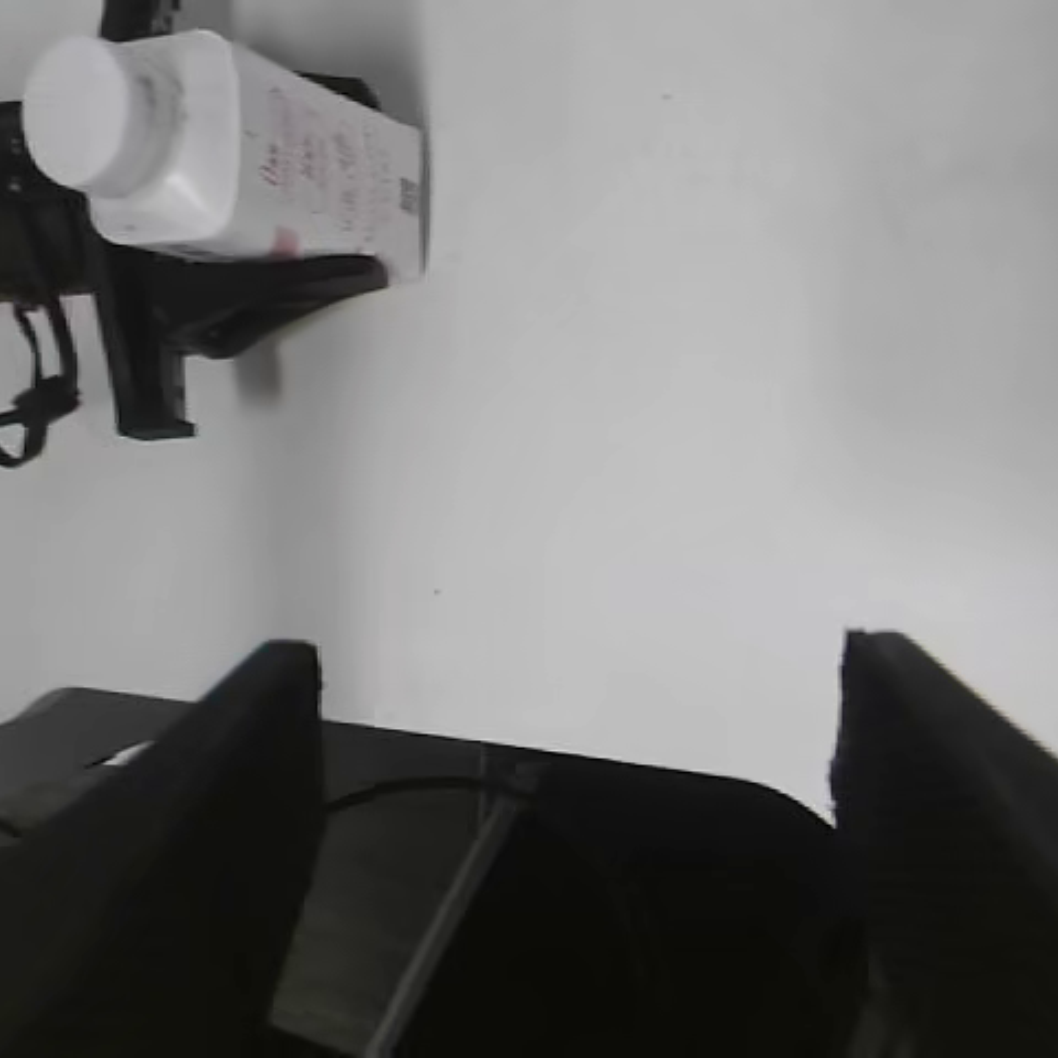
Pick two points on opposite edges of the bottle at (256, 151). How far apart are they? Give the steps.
Physical size ~ 13.2 cm
Opposite edges: (23, 126), (422, 170)
Size in pixels = sqrt((422 - 23)**2 + (170 - 126)**2) = 401 px
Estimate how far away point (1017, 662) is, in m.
0.320
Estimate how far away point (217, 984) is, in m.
0.091
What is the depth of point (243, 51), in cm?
31.0
